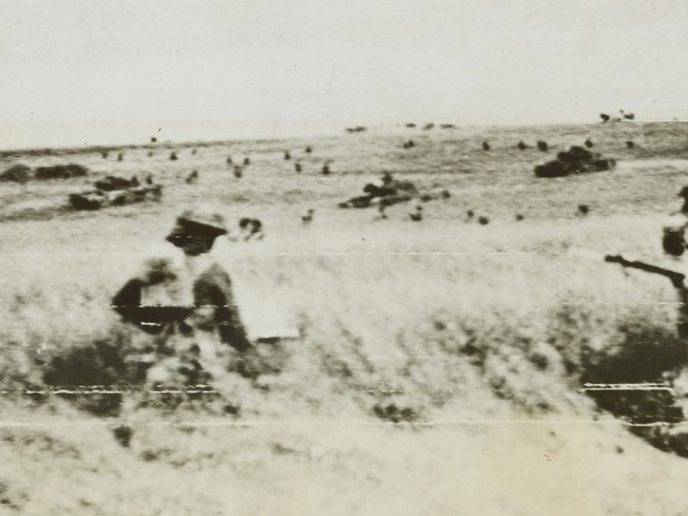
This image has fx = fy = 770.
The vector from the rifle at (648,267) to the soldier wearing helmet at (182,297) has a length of 2.76 m.
